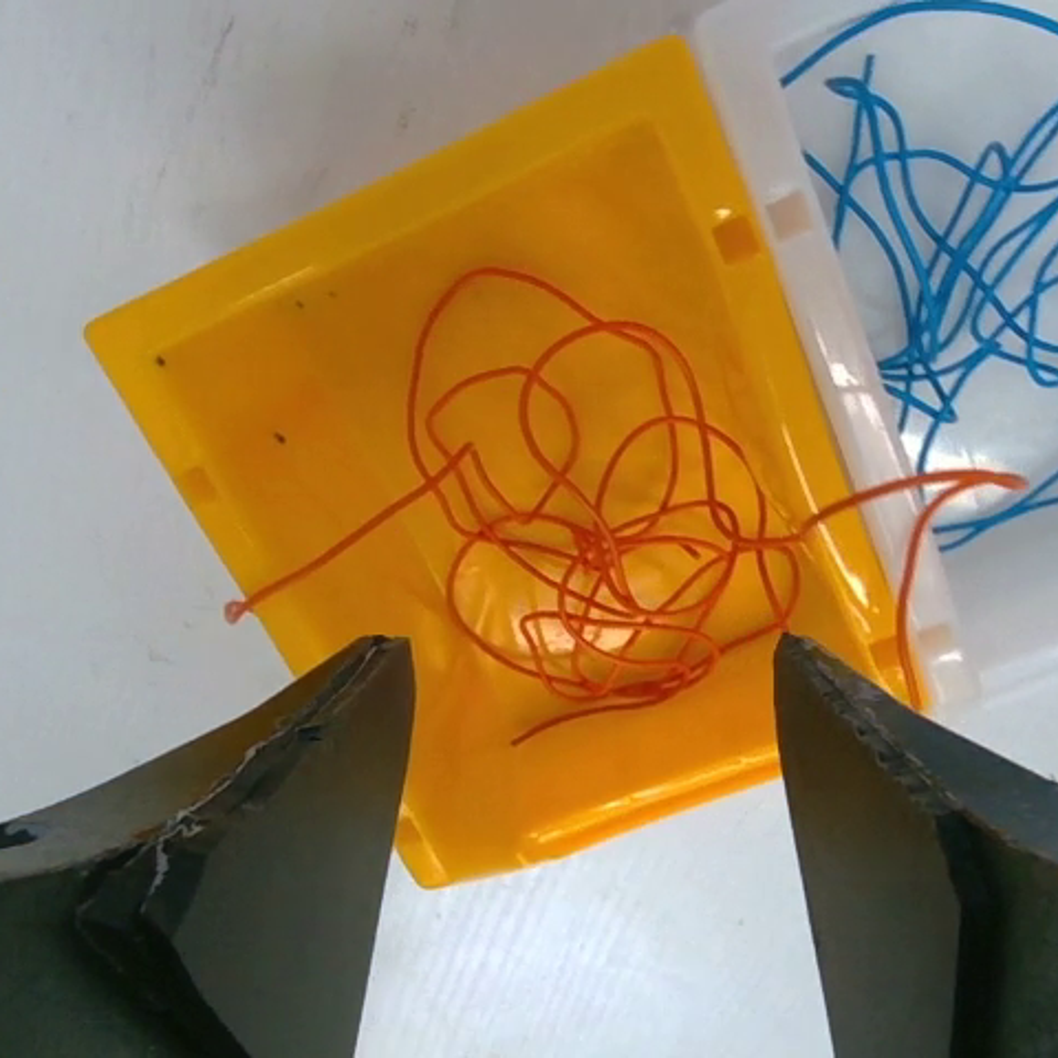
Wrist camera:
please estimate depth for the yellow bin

About 0.228 meters.

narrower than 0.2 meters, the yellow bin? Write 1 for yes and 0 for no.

1

